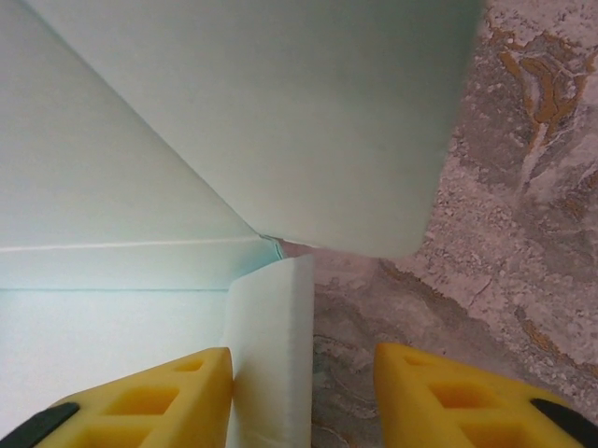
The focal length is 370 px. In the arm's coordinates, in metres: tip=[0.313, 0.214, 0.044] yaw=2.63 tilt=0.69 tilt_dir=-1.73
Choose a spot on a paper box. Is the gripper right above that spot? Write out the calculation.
Paper box: at (177, 131)
Going straight down, the gripper lands at: (304, 362)
Gap right in the picture ≈ -0.009 m
Gap up in the picture ≈ 0.045 m
Picture right, in the arm's axes = (cos(yaw), sin(yaw)) = (cos(2.63), sin(2.63)) = (-0.872, 0.490)
Picture up, in the arm's axes = (-sin(yaw), cos(yaw)) = (-0.490, -0.872)
Move = gap right · picture right + gap up · picture up = -0.009 · (-0.872, 0.490) + 0.045 · (-0.490, -0.872) = (-0.014, -0.044) m
Target = tip + move = (0.313, 0.214) + (-0.014, -0.044) = (0.299, 0.170) m
Distance to move = √((-0.014)² + (-0.044)²) = 0.046 m
Lined up (within 0.02 m)? 0.046 ≥ 0.02, so no
